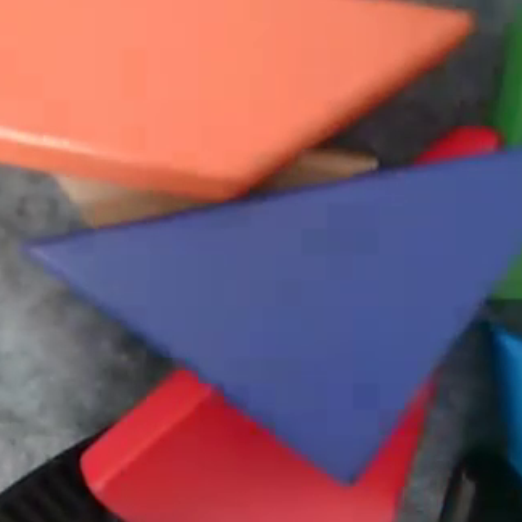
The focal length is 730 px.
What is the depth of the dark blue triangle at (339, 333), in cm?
8.1
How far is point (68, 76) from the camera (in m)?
0.079
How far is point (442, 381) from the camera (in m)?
0.112
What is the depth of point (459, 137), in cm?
8.8
